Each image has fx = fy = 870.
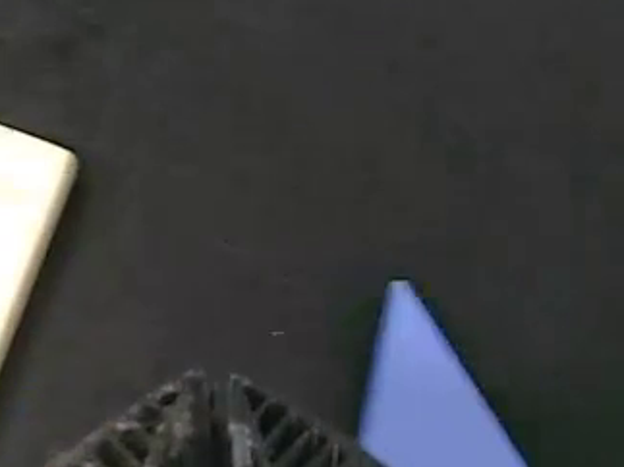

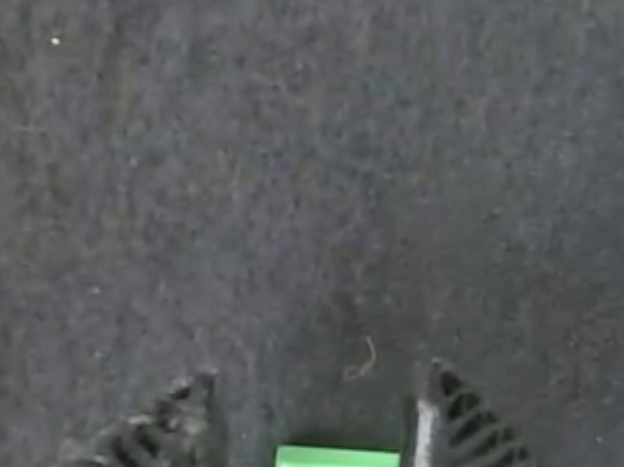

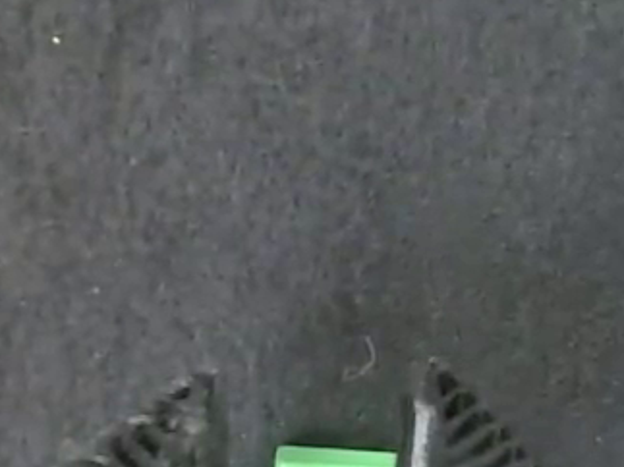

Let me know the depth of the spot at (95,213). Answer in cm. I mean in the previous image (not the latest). Approx. 13.9 cm
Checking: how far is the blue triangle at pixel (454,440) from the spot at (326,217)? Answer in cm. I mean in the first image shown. Approx. 5.3 cm
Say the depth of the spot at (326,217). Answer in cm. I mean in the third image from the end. Approx. 18.5 cm
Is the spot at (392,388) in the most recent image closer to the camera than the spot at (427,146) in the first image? Yep
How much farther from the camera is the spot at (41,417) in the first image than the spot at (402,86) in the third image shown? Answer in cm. 3.1 cm
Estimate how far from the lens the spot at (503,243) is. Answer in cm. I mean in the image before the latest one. Approx. 14.2 cm
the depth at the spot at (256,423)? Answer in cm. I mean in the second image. Approx. 14.3 cm
